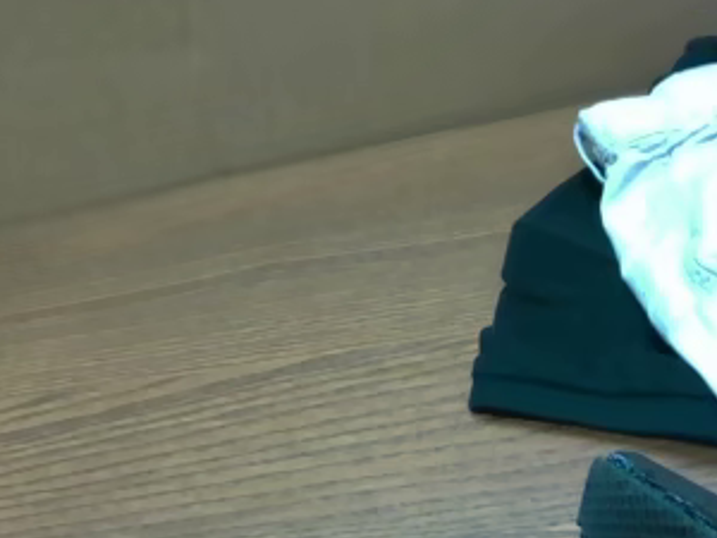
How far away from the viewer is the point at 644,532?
91 millimetres

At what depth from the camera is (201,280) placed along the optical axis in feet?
1.646

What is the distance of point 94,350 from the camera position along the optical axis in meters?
0.457

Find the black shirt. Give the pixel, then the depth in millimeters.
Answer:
[596, 331], 383 millimeters

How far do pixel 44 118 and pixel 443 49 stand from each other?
321 mm

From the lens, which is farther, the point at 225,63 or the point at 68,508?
the point at 225,63

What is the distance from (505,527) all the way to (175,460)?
0.151 metres

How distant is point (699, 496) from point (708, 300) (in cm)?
27.4

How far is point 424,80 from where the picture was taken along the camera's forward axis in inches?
23.78

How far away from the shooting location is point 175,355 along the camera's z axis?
0.438m

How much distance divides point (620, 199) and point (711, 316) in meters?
0.128

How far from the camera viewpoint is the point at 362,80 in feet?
1.968

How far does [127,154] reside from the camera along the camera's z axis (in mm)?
621

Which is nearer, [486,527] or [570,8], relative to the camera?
[486,527]

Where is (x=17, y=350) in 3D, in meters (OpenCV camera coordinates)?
(-0.217, 0.053, 0.472)

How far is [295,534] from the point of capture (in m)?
0.322

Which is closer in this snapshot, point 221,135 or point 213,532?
point 213,532

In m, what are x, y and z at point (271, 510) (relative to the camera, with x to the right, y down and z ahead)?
(-0.038, 0.101, 0.334)
